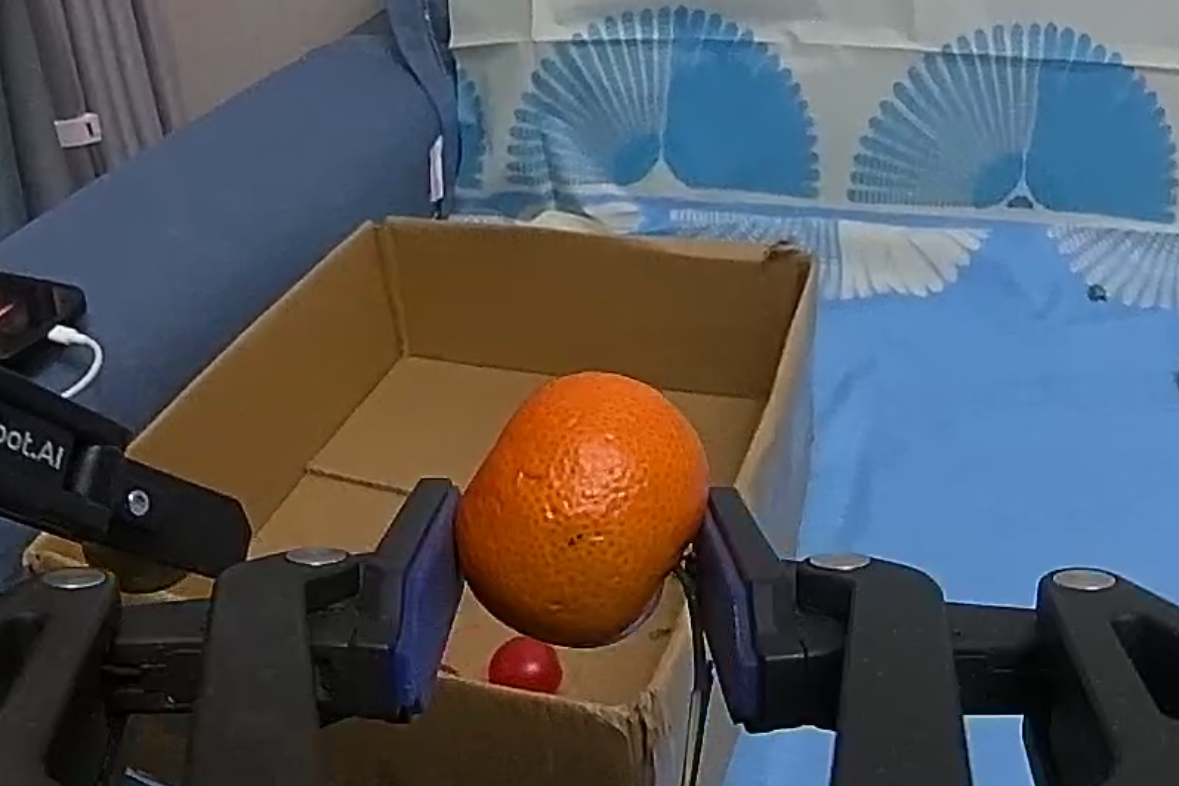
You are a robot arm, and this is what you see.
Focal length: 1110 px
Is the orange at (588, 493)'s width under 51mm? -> Yes.
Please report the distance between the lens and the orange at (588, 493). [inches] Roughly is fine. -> 5in.
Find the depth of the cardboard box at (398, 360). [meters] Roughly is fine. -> 0.72m.
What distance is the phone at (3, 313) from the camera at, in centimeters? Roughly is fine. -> 53cm.
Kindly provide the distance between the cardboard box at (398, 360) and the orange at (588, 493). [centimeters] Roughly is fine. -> 61cm.
